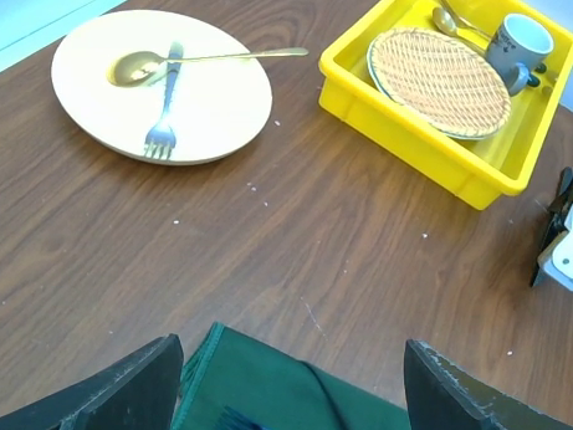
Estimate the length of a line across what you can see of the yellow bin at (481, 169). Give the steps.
Real size ≈ 24.5 cm
Edge pixels: (363, 16), (544, 134)
Size in pixels = √((544 - 363)² + (134 - 16)²) = 216 px
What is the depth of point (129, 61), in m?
0.478
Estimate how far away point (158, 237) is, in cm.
40.7
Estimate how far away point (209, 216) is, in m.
0.433
